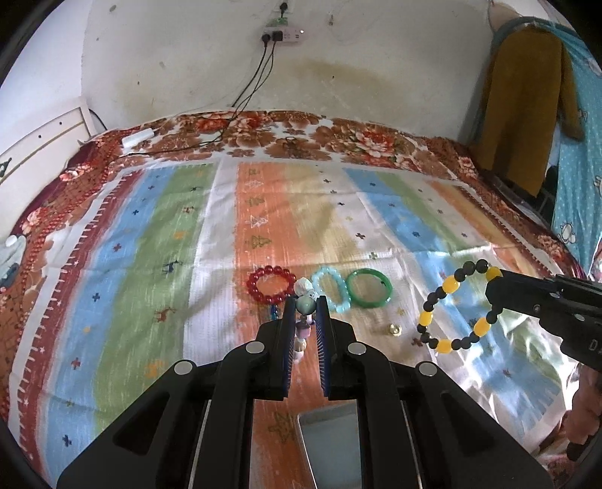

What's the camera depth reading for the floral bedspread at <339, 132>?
Around 87.1 cm.
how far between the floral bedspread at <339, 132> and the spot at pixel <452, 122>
Around 76.3 cm.
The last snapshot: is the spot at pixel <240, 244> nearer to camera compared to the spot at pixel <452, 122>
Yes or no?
Yes.
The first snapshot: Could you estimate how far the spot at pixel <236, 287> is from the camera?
Around 31.3 cm.
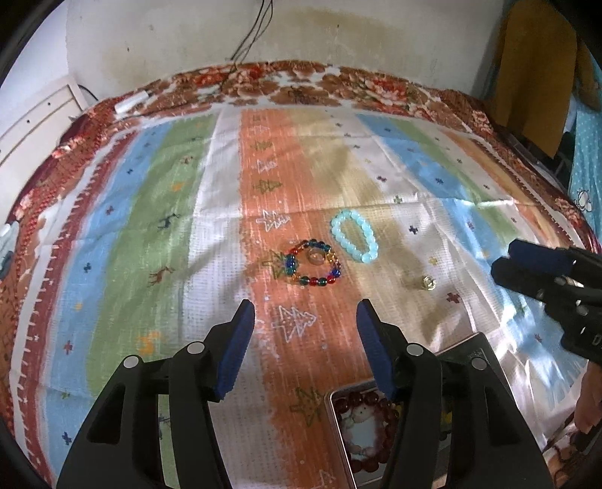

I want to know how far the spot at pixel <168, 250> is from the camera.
Around 24.4 cm.
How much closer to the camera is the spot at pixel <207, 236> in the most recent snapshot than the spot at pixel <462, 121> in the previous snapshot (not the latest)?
72.3 cm.
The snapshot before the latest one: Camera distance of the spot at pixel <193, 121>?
Around 78.2 cm.
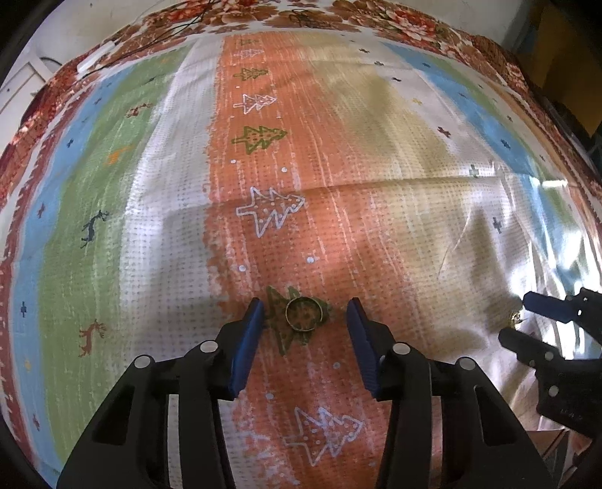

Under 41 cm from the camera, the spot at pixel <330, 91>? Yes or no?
Yes.
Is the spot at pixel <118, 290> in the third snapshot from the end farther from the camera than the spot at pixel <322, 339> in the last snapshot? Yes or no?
Yes.
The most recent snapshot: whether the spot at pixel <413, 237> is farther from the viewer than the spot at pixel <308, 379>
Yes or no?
Yes.
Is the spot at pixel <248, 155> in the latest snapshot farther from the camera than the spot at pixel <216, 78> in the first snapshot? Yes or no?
No.
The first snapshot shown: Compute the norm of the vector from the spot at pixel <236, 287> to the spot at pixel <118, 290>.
Around 19.3 cm.
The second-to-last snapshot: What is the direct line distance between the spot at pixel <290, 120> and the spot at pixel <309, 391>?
Around 53.7 cm.
